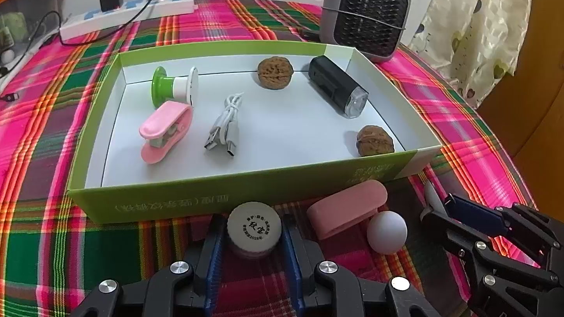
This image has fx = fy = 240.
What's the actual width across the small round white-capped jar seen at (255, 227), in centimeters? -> About 2.6 cm.
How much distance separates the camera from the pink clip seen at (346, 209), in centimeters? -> About 11.7 cm.
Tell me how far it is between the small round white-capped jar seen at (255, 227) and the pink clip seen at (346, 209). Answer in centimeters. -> About 4.8 cm.
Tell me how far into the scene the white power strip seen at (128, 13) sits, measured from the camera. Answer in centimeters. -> About 30.5 cm.
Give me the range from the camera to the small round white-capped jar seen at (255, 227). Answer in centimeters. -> About 11.2 cm.
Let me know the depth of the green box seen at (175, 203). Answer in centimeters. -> About 11.1 cm.
